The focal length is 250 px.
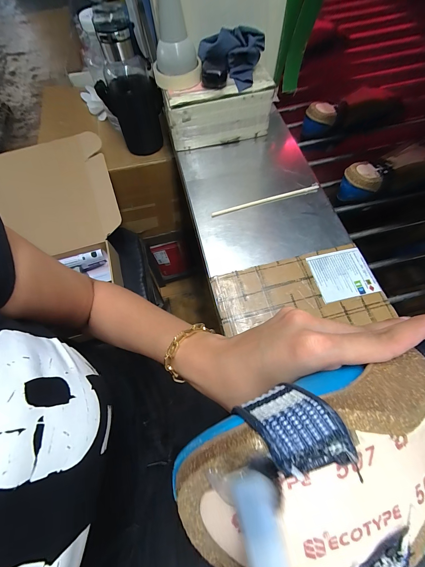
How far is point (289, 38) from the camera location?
506mm

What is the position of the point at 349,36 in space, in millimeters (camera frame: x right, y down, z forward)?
(396, -713, 738)

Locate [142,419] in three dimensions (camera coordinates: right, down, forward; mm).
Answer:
(-96, 186, 343)

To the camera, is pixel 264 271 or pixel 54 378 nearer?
pixel 54 378

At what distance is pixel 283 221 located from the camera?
424 millimetres

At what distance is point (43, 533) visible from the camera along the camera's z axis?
0.483 feet

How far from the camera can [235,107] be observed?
455 millimetres

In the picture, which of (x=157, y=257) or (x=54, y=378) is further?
(x=157, y=257)

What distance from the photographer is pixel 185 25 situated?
0.518m

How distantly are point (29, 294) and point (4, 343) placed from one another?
5.1 cm

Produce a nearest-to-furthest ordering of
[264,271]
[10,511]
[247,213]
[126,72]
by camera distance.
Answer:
[10,511], [264,271], [247,213], [126,72]

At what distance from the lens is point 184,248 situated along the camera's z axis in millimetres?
1054

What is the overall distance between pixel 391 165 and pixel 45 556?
2.144 ft

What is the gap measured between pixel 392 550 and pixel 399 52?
41.52 inches

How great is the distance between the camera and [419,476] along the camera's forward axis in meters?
0.121

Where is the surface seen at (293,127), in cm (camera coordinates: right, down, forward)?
(19.2, -37.0, 60.3)

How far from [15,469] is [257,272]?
12.76 inches

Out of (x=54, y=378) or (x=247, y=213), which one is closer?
(x=54, y=378)

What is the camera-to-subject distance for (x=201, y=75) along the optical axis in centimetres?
43.6

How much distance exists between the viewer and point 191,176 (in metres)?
0.563

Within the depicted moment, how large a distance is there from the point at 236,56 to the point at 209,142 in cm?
14.0

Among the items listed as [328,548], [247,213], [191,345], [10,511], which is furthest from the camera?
[247,213]

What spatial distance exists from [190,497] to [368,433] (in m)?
0.081
